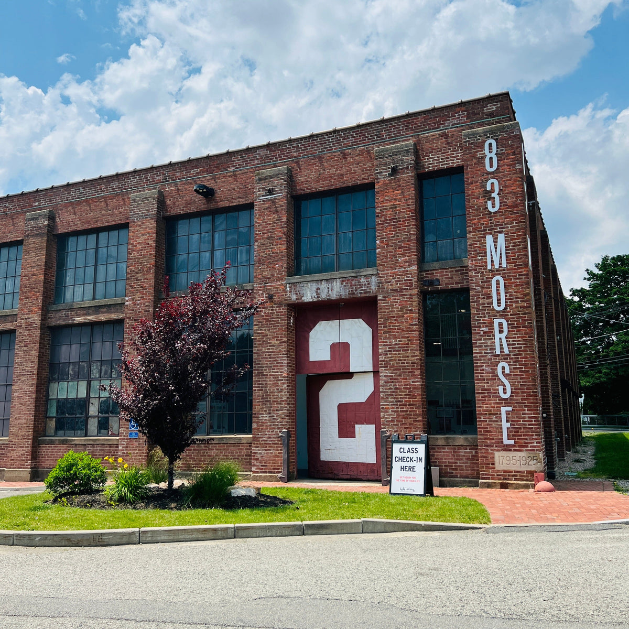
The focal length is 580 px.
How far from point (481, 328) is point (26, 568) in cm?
965

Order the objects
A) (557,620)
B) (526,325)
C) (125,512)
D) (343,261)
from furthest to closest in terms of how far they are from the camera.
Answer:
(343,261) > (526,325) > (125,512) > (557,620)

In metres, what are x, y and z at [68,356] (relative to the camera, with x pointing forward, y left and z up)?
(17.70, 7.46, -1.26)

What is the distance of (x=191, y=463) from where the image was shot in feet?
50.3

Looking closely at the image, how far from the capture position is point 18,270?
18906 millimetres

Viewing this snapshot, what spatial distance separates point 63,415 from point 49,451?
107 cm

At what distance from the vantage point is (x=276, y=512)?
31.2ft

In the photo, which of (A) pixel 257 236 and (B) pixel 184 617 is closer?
(B) pixel 184 617

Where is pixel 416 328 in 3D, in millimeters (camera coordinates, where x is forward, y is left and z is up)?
(13414, -2343, -331)

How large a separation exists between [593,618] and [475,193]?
10.2 m

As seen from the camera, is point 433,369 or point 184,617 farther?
point 433,369

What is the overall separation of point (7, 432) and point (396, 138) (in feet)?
47.2

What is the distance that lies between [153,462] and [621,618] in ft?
39.7

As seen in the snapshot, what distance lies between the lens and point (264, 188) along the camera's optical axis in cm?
1553

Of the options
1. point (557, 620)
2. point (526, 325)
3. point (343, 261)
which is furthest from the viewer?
point (343, 261)

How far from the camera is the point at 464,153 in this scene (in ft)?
44.8

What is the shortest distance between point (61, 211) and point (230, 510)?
41.3ft

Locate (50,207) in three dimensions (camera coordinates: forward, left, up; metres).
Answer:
(18.58, 8.40, 3.39)

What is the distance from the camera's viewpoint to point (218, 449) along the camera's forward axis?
594 inches

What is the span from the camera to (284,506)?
10094mm

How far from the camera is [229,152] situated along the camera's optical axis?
16359mm

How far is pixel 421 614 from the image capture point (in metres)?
4.87
